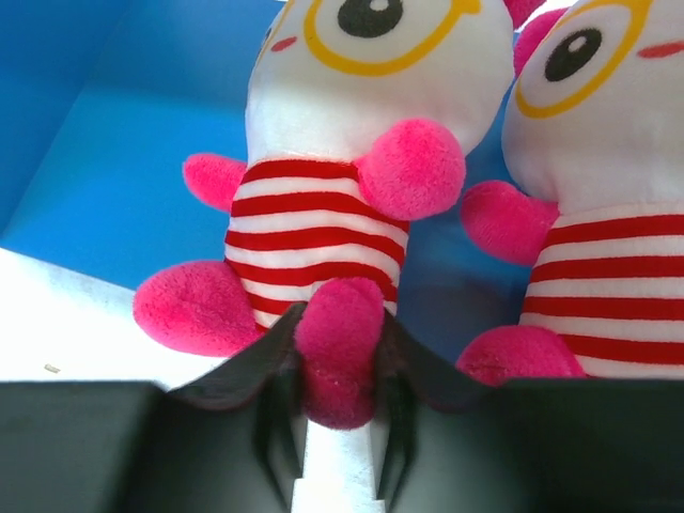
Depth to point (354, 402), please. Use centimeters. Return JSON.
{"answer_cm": 10.2}
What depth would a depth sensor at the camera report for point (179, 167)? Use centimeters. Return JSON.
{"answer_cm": 23.8}
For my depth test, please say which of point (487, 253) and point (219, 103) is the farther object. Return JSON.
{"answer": "point (219, 103)"}
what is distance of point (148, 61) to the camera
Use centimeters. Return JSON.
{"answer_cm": 26.5}
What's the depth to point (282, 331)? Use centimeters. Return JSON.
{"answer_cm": 11.0}
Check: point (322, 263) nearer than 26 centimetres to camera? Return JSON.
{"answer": true}
